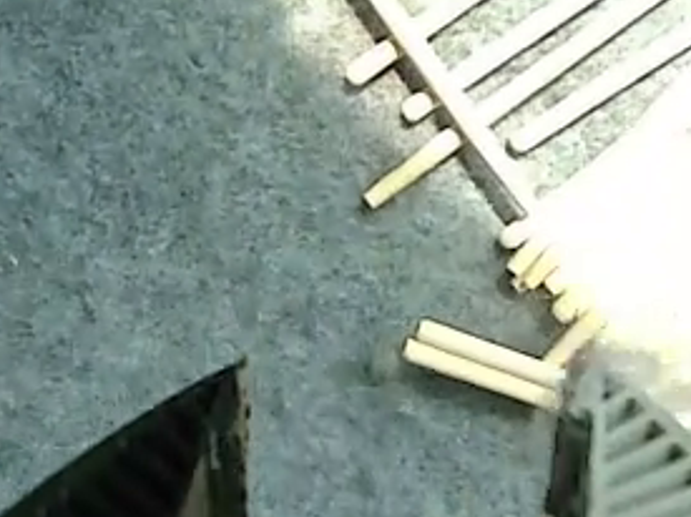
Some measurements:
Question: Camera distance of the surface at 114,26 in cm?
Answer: Around 30.1 centimeters

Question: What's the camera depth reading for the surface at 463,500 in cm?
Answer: Around 29.4 centimeters

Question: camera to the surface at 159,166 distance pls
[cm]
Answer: Around 30.1 centimeters

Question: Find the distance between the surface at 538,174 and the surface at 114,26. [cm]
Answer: Around 11.9 centimeters

